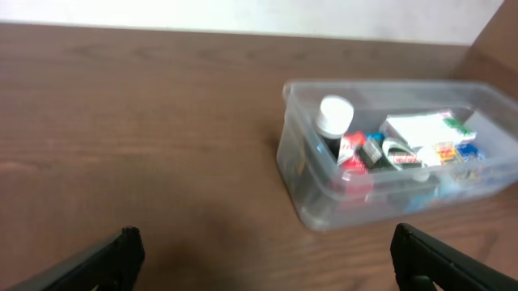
is the white cap located at [333, 120] on the gripper's right side Answer: yes
What's the remaining forward stroke to the white cap located at [333, 120]? No need to be exact. Answer: 5 inches
